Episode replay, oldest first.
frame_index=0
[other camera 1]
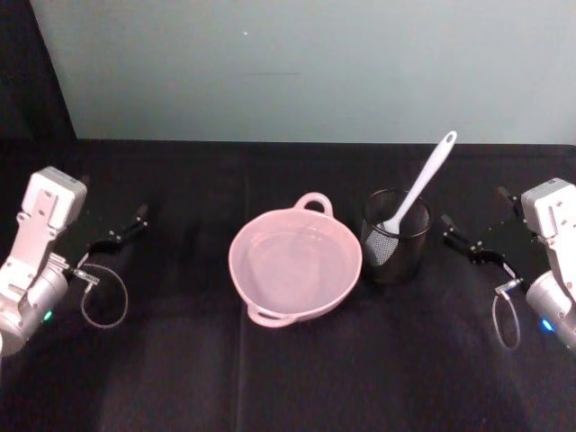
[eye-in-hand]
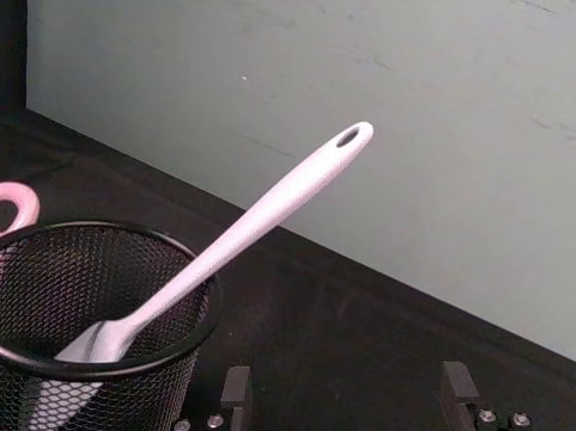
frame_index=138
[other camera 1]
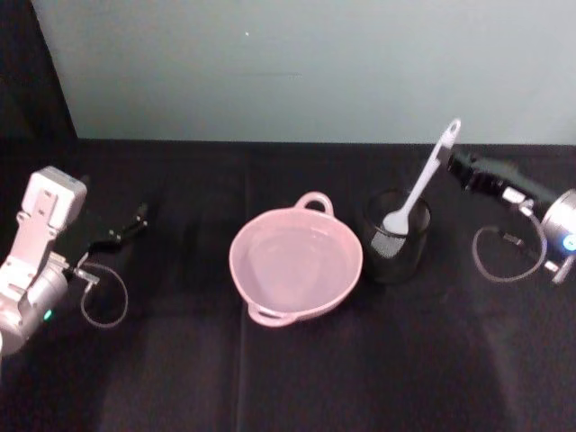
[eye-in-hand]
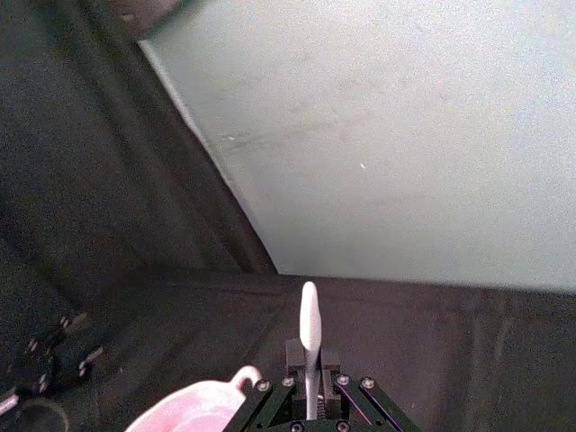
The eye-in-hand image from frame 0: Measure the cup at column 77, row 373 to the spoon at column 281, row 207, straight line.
Roughly 86 mm.
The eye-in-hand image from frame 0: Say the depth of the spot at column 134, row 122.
The depth is 860 mm.
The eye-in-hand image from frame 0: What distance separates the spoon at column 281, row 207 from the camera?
Close to 179 mm.
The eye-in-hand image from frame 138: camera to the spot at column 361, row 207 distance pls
Depth: 828 mm.
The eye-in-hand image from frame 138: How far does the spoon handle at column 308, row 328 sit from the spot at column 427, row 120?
Just about 587 mm.
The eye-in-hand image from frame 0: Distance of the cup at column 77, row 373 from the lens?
146 mm from the camera.
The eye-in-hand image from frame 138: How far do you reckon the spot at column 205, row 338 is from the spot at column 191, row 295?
The distance is about 156 mm.
